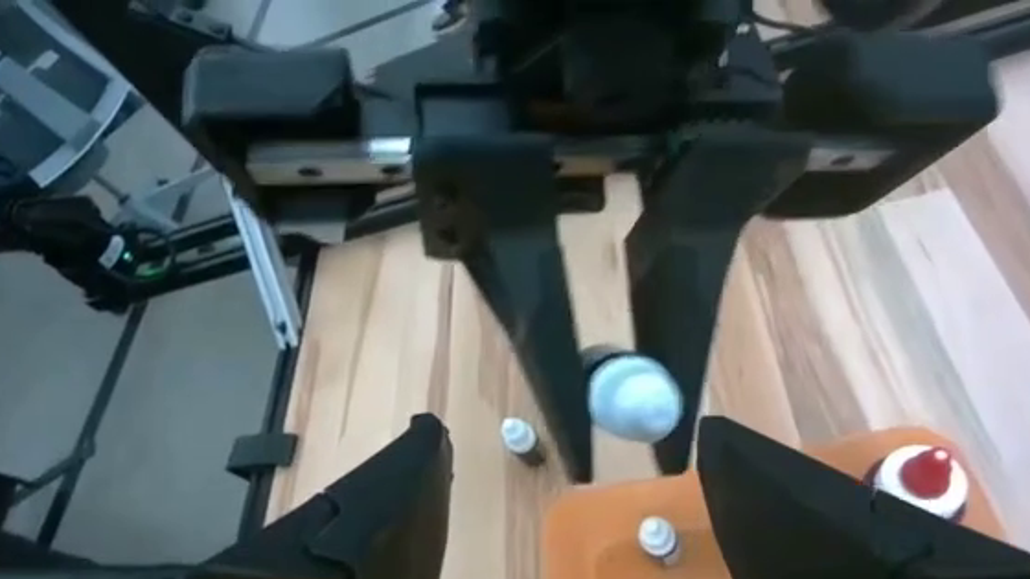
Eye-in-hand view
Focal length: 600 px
Tell me the width of the white cap at pixel [633, 394] in the real world. Tell me briefly. About 1.9 centimetres across.
What's the as-the-crow-flies distance from the white cap at pixel [633, 394] to the small bottle at pixel [519, 434]? Answer in a sentence. I'd say 24.0 centimetres.
depth check: the small bottle at pixel [519, 434] vs the white cap at pixel [633, 394], which is farther
Answer in a sentence. The small bottle is deeper.
